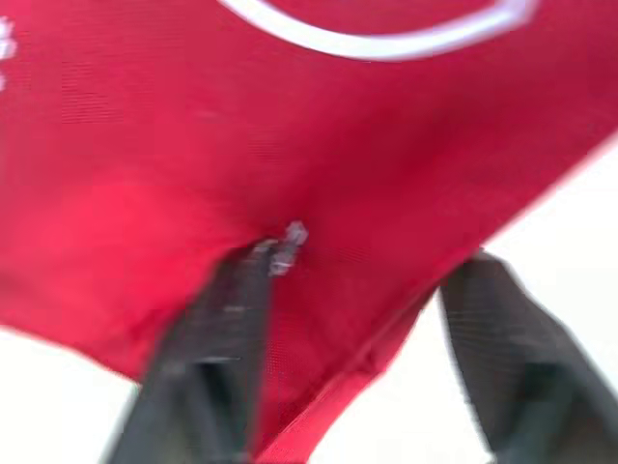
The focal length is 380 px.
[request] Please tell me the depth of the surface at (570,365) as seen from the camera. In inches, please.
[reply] About 2.4 in
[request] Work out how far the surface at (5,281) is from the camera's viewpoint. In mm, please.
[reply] About 120 mm
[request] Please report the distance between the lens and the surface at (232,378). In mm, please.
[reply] About 60 mm
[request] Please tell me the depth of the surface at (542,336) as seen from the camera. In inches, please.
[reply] About 2.5 in
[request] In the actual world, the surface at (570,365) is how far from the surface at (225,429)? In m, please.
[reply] About 0.058 m
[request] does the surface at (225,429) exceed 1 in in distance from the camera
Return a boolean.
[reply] True
